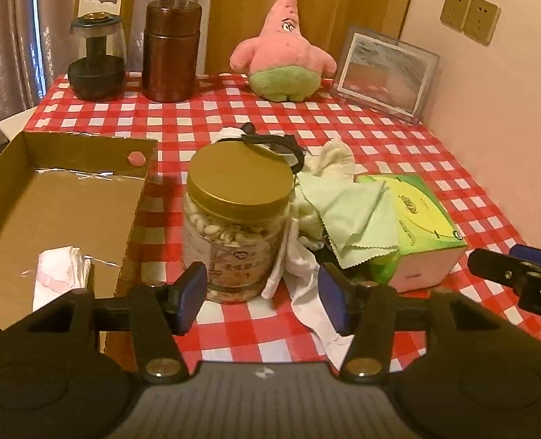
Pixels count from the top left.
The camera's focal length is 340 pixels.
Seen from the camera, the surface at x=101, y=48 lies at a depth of 534 millimeters.
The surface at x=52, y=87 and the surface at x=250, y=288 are 636 millimeters apart.
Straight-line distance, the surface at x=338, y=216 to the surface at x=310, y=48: 447 millimeters.
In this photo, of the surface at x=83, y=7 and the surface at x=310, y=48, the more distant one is the surface at x=83, y=7.
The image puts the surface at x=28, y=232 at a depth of 340 millimeters.
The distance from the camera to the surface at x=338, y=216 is 361 millimeters.
